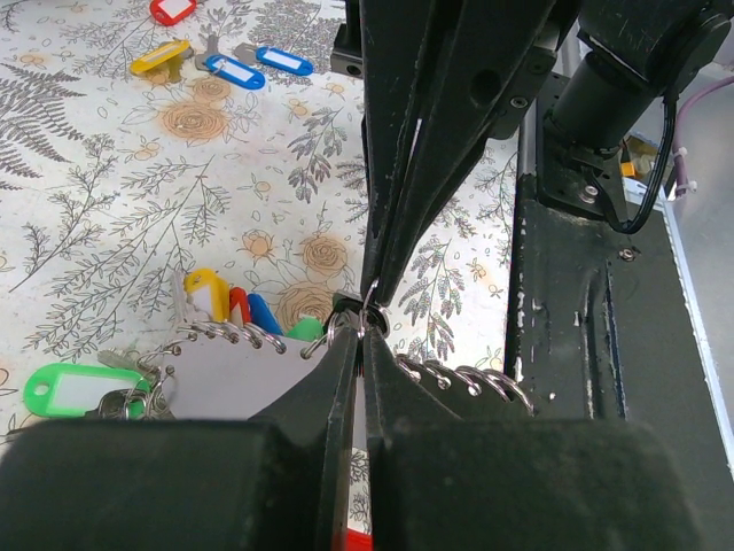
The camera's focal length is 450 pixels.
distance from the spot at pixel (414, 400) to the spot at pixel (296, 414) (mm): 23
depth reading for the spot at pixel (657, 243) (mm): 326
depth of the spot at pixel (296, 414) (mm): 79
depth gap the spot at pixel (352, 90) vs the spot at pixel (62, 409) (mm): 184
the spot at pixel (414, 400) camera depth (mm): 88
camera-to-spot at pixel (627, 48) distance (mm): 290
the spot at pixel (374, 25) camera range (mm): 114
